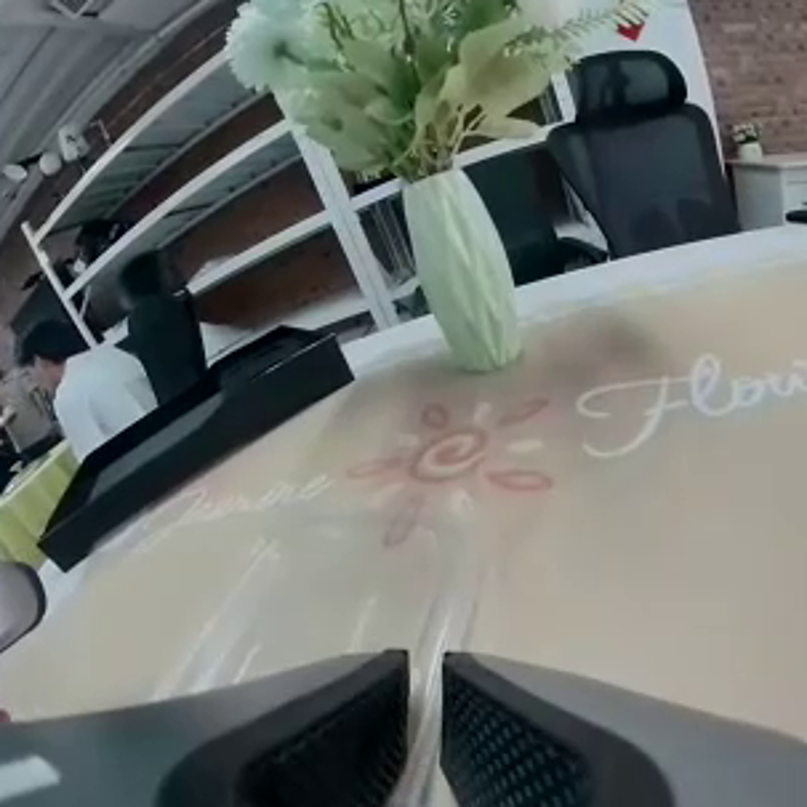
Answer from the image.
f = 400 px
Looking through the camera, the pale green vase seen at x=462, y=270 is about 22.1 centimeters away.
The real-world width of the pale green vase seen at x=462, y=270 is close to 5.5 centimeters.
